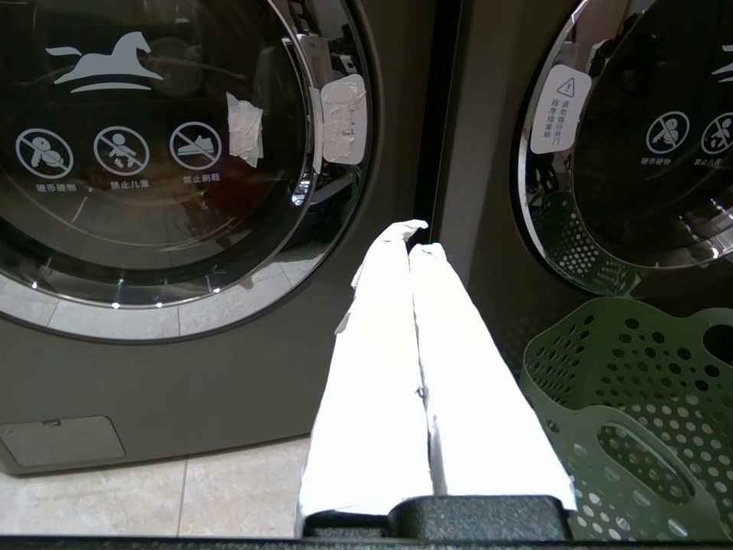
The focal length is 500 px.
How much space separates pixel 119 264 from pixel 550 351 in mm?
609

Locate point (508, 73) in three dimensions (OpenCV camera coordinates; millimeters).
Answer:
(155, -220, 546)

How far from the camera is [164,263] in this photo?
2.039 feet

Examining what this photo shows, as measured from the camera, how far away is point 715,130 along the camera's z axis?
62.8cm

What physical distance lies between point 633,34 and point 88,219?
0.635m

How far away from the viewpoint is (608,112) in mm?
587

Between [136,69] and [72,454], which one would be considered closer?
[136,69]

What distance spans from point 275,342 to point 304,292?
0.098m

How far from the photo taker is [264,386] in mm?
774

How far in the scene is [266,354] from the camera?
736 mm

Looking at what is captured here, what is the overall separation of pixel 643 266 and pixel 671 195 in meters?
0.107

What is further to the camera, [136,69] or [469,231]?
[469,231]

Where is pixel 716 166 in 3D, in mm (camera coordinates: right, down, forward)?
(464, -144, 662)

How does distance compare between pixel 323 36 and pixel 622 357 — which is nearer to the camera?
pixel 323 36

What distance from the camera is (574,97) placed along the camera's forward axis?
0.562 metres

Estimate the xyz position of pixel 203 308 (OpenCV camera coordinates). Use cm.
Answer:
(-21.9, 4.5, 66.2)

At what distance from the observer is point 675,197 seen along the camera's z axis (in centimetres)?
68.3

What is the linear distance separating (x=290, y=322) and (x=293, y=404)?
0.181 m

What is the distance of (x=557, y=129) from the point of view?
58.3 cm

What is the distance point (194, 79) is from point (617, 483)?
627mm

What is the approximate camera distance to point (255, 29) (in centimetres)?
47.9
